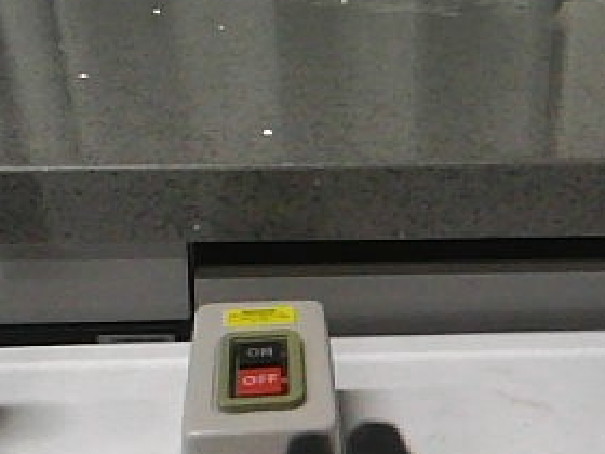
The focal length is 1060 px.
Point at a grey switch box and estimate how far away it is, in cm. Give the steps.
Location: (262, 390)
Endpoints: (184, 420), (335, 420)
Span in the image = 335 - 184 = 151 px
True span ≈ 5.5 cm
Distance from the camera = focal length · true span / span in the image = 1060 · 5.5 / 151 = 38.6 cm
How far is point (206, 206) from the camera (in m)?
0.51
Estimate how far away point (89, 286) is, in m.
0.54
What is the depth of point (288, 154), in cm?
51.9
